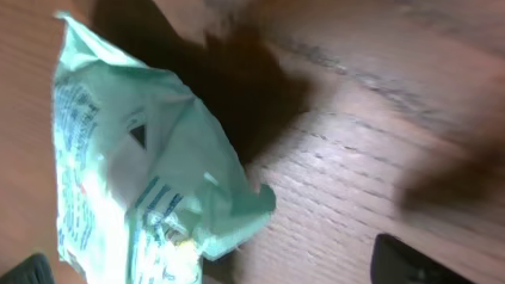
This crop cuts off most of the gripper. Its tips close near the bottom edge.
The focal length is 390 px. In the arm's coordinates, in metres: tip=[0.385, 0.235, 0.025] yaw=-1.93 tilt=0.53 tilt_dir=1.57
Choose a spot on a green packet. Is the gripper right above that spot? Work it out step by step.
Green packet: at (145, 221)
Spot straight below the gripper: (198, 276)
Gap right in the picture ≈ -0.010 m
Gap up in the picture ≈ 0.020 m
Picture right, in the arm's axes = (cos(yaw), sin(yaw)) = (cos(-1.93), sin(-1.93)) = (-0.352, -0.936)
Picture up, in the arm's axes = (-sin(yaw), cos(yaw)) = (0.936, -0.352)
Move = gap right × picture right + gap up × picture up = -0.010 × (-0.352, -0.936) + 0.020 × (0.936, -0.352) = (0.022, 0.002) m
New position = tip + move = (0.385, 0.235) + (0.022, 0.002) = (0.407, 0.237) m
Length of the move = √(0.022² + 0.002²) = 0.022 m
Lined up (within 0.02 m)? 0.022 ≥ 0.02, so no
